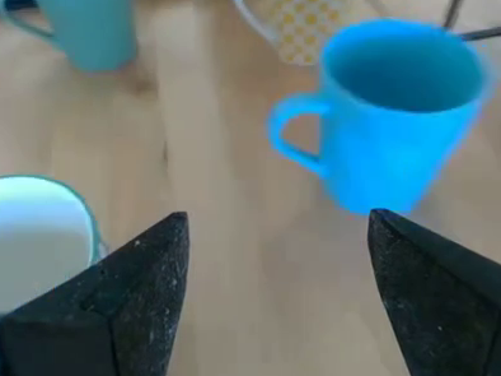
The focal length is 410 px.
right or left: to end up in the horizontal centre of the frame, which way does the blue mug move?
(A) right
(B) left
(B) left
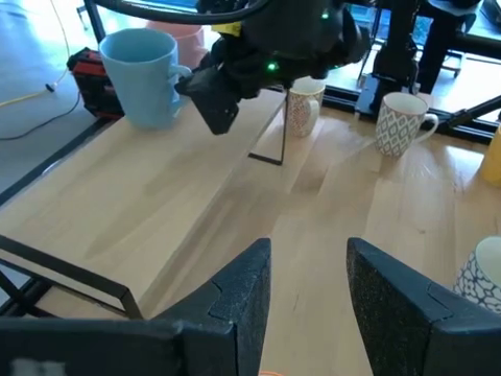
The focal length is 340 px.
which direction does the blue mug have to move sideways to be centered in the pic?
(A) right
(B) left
(A) right
